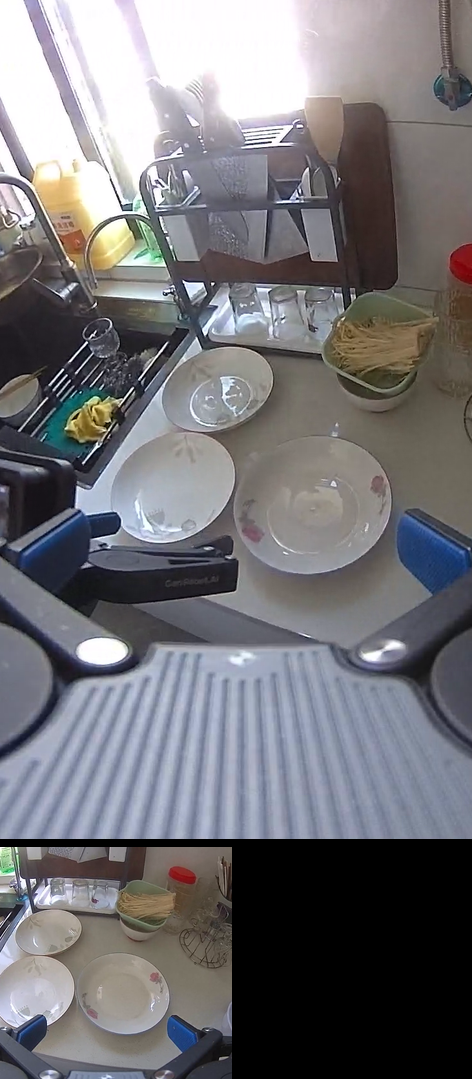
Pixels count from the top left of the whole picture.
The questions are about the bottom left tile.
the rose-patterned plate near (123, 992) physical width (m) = 0.205
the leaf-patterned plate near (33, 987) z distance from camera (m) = 0.436
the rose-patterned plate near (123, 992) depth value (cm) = 44.7
